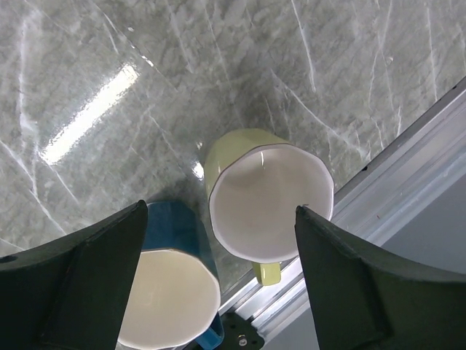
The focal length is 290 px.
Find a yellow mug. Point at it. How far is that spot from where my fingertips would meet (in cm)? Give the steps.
Where the fingertips would meet: pixel (220, 210), depth ≈ 14.9 cm
Yellow mug: pixel (259, 176), depth ≈ 29.4 cm
Forward = object depth - fingertip depth = 29.4 - 14.9 = 14.5 cm
Right of the fingertips ≈ 3.4 cm
Down from the fingertips ≈ -1.8 cm
Total distance = √(forward² + right² + down²) = √(14.5² + 3.4² + (-1.8)²) = 15.0 cm
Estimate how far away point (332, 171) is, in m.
0.308
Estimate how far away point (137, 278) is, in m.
0.187
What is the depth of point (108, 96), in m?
0.248
